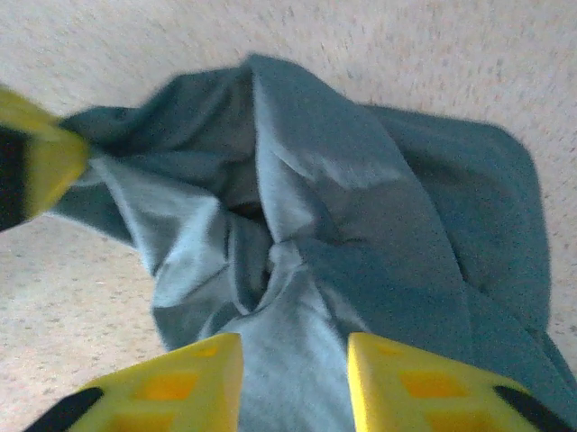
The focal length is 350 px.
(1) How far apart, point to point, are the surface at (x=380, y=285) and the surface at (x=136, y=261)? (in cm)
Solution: 20.0
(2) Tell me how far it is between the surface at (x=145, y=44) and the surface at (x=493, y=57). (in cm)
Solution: 29.0
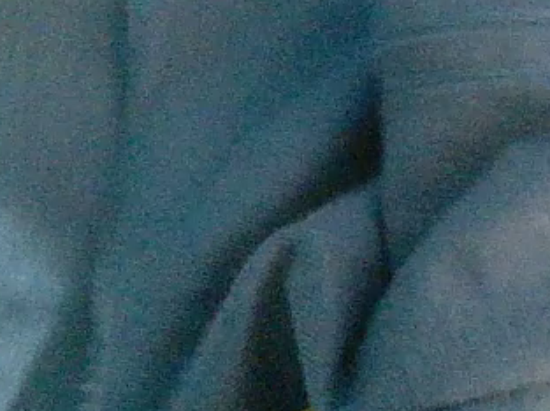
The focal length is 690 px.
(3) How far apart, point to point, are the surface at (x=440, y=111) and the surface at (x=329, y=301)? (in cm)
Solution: 2.7
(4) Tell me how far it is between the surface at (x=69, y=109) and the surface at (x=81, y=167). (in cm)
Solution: 1.2
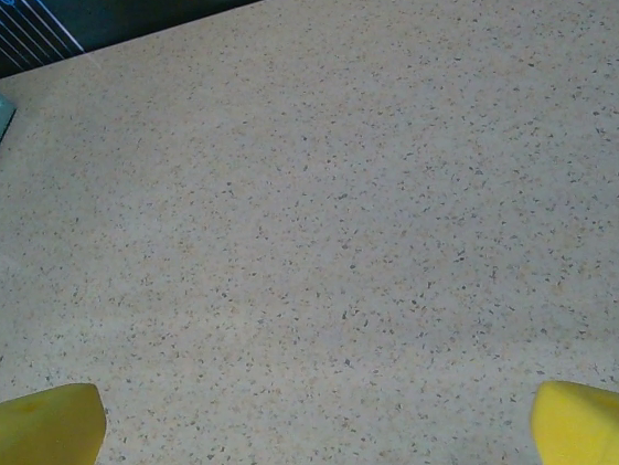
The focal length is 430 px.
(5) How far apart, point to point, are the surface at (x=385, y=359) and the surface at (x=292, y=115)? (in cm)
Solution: 23.5
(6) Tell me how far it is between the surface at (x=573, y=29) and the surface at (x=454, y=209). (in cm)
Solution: 18.4
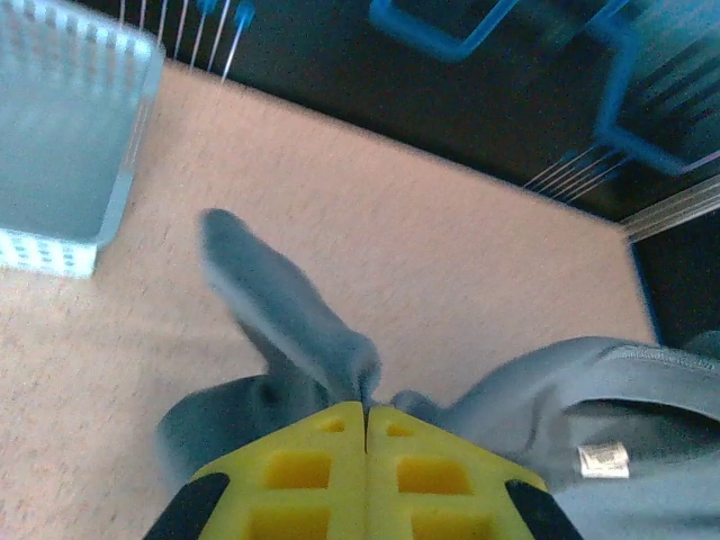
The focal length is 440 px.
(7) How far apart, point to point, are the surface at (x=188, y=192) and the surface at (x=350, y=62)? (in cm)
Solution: 23.8
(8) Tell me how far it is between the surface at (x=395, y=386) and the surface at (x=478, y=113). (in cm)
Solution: 37.4
